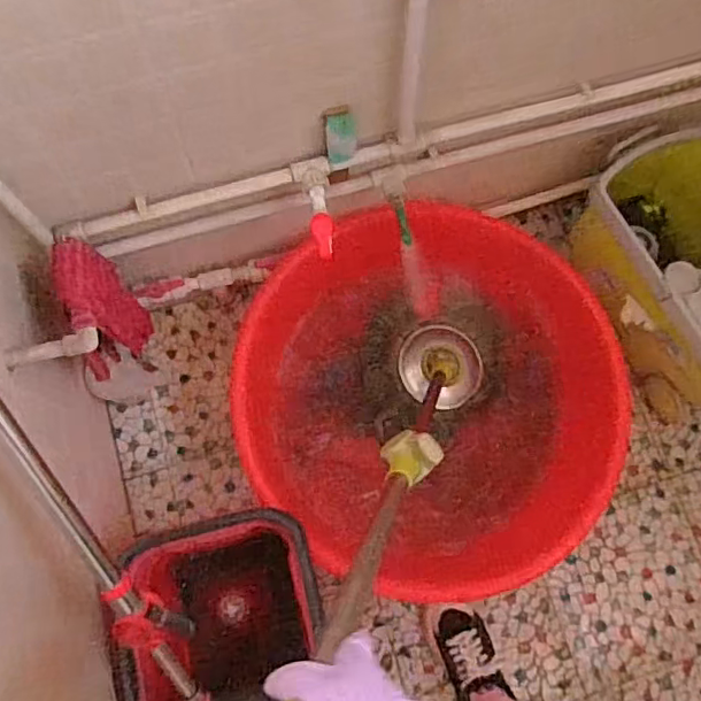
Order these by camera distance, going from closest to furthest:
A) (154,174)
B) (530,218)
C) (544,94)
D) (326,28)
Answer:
(326,28) → (154,174) → (544,94) → (530,218)

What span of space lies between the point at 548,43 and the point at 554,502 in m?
0.732

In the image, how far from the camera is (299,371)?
1196 millimetres

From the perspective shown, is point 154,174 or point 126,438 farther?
point 126,438

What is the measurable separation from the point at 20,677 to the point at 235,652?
404mm

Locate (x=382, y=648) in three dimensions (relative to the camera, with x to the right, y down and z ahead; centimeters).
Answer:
(5.5, 51.9, 113.3)

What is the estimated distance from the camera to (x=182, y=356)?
121.8 centimetres

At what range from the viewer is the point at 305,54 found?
30.43 inches

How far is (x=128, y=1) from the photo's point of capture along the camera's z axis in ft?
2.047

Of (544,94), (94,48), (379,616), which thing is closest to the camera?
(94,48)

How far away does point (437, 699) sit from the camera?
1102mm

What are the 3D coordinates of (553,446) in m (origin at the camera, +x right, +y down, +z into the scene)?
(0.354, 0.167, 1.137)

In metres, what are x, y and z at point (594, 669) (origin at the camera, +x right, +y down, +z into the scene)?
(0.428, 0.559, 1.141)

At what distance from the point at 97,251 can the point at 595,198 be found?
803 mm

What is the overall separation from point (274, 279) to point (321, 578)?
529 millimetres

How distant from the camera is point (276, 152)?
89.8 cm

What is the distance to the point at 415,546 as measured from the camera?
45.63 inches

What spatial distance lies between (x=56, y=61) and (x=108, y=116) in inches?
3.94

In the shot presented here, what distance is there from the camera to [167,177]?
877 millimetres

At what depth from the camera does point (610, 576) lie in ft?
3.862

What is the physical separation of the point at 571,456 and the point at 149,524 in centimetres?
74.5

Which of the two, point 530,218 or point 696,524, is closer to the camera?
point 696,524

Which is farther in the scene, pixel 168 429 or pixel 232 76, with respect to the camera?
pixel 168 429
